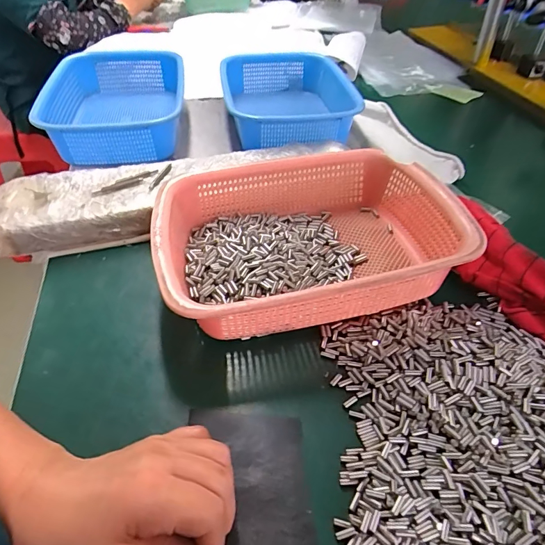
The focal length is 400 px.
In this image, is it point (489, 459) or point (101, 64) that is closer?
point (489, 459)

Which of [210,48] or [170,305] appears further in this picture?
[210,48]

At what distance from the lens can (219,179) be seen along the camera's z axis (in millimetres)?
456

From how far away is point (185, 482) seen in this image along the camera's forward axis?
0.238m

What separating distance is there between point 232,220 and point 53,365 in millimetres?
243

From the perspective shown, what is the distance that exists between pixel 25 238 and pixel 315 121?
402mm

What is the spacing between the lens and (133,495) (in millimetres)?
222

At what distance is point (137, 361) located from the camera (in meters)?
0.358

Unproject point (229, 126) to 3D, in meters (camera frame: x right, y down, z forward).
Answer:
(-0.074, -0.248, 0.676)

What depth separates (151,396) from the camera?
13.17 inches

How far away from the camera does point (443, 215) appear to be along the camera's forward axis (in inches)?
16.07

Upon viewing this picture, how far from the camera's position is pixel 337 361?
0.359 meters

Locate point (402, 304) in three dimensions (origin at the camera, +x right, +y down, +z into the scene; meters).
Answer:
(0.129, 0.032, 0.394)

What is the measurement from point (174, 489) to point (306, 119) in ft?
1.614

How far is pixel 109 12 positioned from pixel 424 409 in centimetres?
115.1

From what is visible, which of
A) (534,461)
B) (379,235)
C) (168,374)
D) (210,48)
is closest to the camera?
(534,461)

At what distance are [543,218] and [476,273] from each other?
0.405 meters

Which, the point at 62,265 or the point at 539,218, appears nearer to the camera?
the point at 62,265

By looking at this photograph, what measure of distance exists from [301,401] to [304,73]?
643 millimetres

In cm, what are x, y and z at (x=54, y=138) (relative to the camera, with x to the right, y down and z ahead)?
(-30.0, -18.4, 54.9)

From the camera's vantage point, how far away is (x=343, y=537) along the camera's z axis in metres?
0.261

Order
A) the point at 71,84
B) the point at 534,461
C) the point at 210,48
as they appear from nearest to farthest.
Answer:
the point at 534,461 → the point at 71,84 → the point at 210,48

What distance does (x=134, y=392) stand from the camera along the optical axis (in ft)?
1.105
